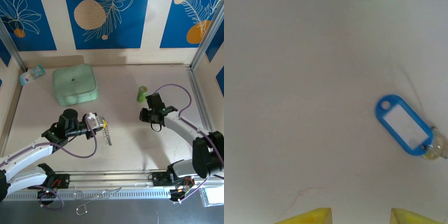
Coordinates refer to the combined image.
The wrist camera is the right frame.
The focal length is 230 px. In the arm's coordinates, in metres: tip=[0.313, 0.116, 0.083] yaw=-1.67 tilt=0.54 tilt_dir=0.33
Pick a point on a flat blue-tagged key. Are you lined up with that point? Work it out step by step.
Flat blue-tagged key: at (406, 128)
Where the gripper would land: (384, 187)
Gap right in the image ≈ 0.016 m
Gap up in the image ≈ 0.042 m
Image right, in the arm's axes = (cos(yaw), sin(yaw)) = (cos(-1.67), sin(-1.67)) = (-0.099, -0.995)
Image up, in the arm's axes = (-sin(yaw), cos(yaw)) = (0.995, -0.099)
Move = gap right × image right + gap up × image up = 0.016 × (-0.099, -0.995) + 0.042 × (0.995, -0.099) = (0.040, -0.020) m
New position = tip + move = (0.313, 0.116) + (0.040, -0.020) = (0.353, 0.096) m
Distance to move = √(0.040² + (-0.020)²) = 0.045 m
Lined up (within 0.02 m)? 0.045 ≥ 0.02, so no
